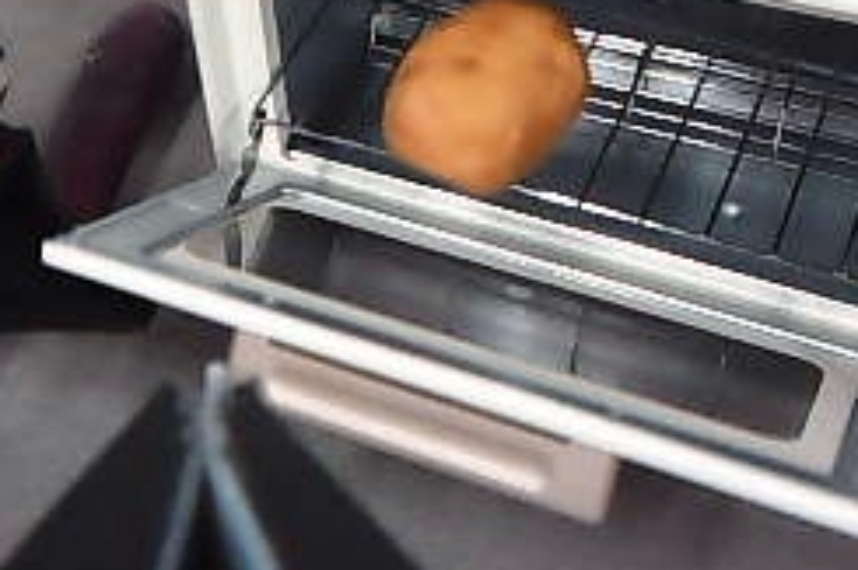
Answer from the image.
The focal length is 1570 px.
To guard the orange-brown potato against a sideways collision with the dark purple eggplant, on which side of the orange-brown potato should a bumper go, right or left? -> left
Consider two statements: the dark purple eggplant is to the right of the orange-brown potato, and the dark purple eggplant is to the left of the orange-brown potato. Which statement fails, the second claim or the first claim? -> the first claim
